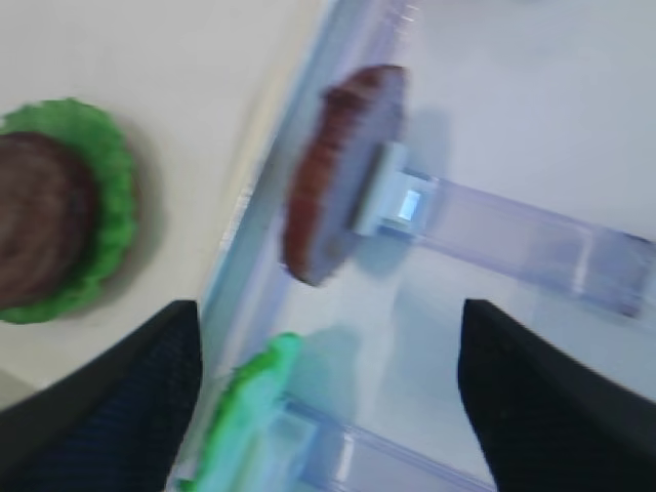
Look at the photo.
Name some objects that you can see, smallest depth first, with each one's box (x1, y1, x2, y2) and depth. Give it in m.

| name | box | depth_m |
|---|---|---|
| brown toy burger patty | [283, 66, 405, 286] | 0.159 |
| brown toy burger patty | [0, 132, 97, 309] | 0.240 |
| white cutting board | [0, 0, 331, 387] | 0.278 |

